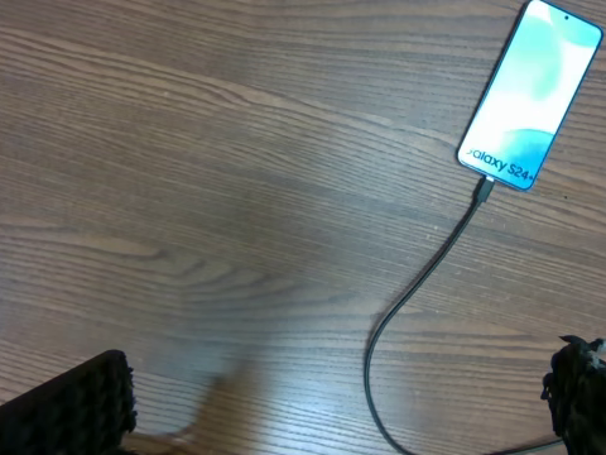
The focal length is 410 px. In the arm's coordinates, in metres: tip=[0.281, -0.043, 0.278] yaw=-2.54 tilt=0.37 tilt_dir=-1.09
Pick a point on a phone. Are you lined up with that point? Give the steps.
Phone: at (553, 43)
Going straight down, the gripper lands at: (313, 238)
Offset right in the picture ≈ 0.211 m
Offset up in the picture ≈ 0.175 m
Picture right, in the arm's axes = (cos(yaw), sin(yaw)) = (cos(-2.54), sin(-2.54)) = (-0.824, -0.566)
Picture up, in the arm's axes = (-sin(yaw), cos(yaw)) = (0.566, -0.824)
Move = offset right * picture right + offset up * picture up = 0.211 * (-0.824, -0.566) + 0.175 * (0.566, -0.824) = (-0.075, -0.264) m
Goal = tip + move = (0.281, -0.043) + (-0.075, -0.264) = (0.206, -0.307) m
Length of the move = sqrt((-0.075)^2 + (-0.264)^2) = 0.274 m
Lined up (within 0.02 m)? 0.274 >= 0.02, so no
